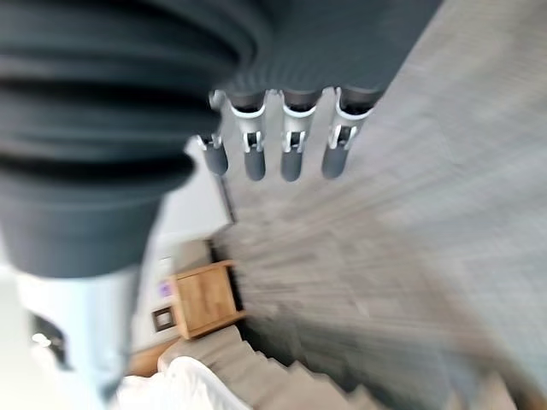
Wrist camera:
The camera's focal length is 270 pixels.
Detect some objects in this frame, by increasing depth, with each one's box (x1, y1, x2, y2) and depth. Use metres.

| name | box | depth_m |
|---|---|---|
| wooden nightstand | [170, 261, 245, 339] | 1.667 |
| dark picture frame | [151, 306, 175, 332] | 1.817 |

